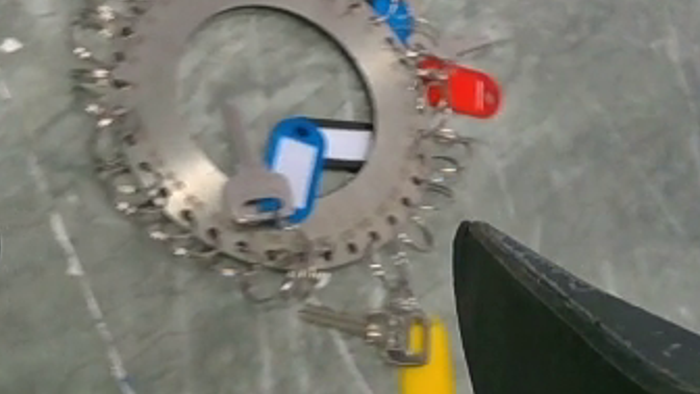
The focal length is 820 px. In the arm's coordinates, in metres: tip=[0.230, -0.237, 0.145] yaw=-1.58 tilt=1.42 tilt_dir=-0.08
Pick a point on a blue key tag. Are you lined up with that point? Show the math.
Blue key tag: pixel (294, 151)
Spot straight below the gripper: (55, 382)
Offset right in the image ≈ 0.079 m
Offset up in the image ≈ 0.096 m
Image right, in the arm's axes = (cos(yaw), sin(yaw)) = (cos(-1.58), sin(-1.58)) = (-0.009, -1.000)
Image up, in the arm's axes = (-sin(yaw), cos(yaw)) = (1.000, -0.009)
Move = offset right · image right + offset up · image up = 0.079 · (-0.009, -1.000) + 0.096 · (1.000, -0.009) = (0.095, -0.080) m
Goal = tip + move = (0.230, -0.237) + (0.095, -0.080) = (0.325, -0.317) m
Length of the move = √(0.095² + (-0.080)²) = 0.124 m
Lined up (within 0.02 m)? 0.124 ≥ 0.02, so no
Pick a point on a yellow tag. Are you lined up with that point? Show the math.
Yellow tag: pixel (426, 386)
Spot straight below the gripper: (55, 382)
Offset right in the image ≈ 0.136 m
Offset up in the image ≈ 0.013 m
Image right, in the arm's axes = (cos(yaw), sin(yaw)) = (cos(-1.58), sin(-1.58)) = (-0.009, -1.000)
Image up, in the arm's axes = (-sin(yaw), cos(yaw)) = (1.000, -0.009)
Move = offset right · image right + offset up · image up = 0.136 · (-0.009, -1.000) + 0.013 · (1.000, -0.009) = (0.012, -0.136) m
Goal = tip + move = (0.230, -0.237) + (0.012, -0.136) = (0.242, -0.373) m
Length of the move = √(0.012² + (-0.136)²) = 0.137 m
Lined up (within 0.02 m)? 0.137 ≥ 0.02, so no
